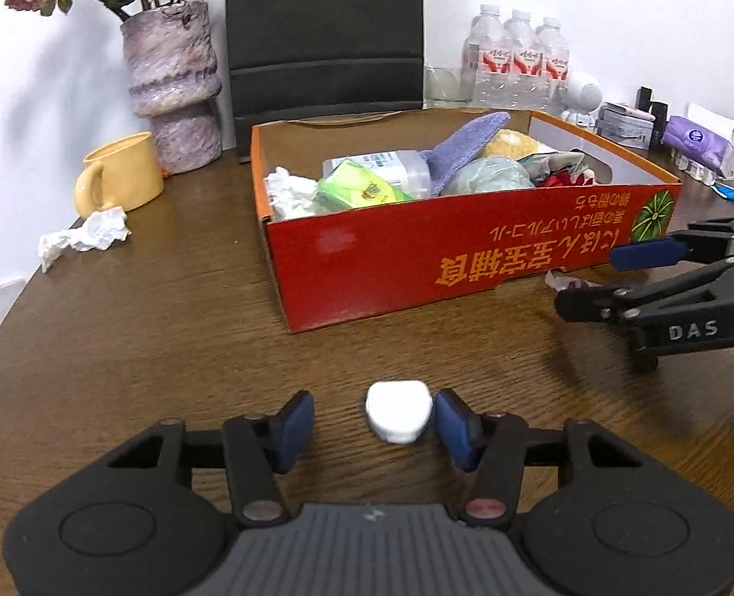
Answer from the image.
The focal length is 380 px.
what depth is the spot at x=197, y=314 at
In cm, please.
23.1 centimetres.
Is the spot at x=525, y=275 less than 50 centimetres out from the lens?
Yes.
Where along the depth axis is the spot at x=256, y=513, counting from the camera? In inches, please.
2.3 inches.
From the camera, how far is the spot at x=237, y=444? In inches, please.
3.3 inches.
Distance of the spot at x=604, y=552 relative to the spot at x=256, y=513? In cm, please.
5.9 centimetres.
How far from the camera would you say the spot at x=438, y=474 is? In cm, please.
14.4 centimetres.
